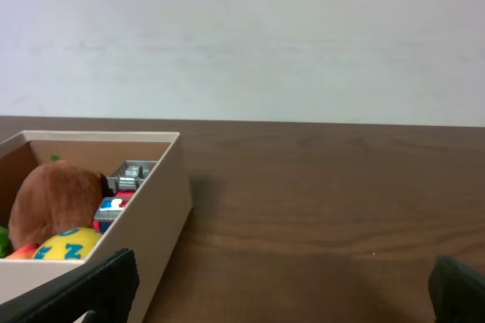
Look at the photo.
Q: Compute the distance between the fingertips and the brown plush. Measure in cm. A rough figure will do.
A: 27 centimeters
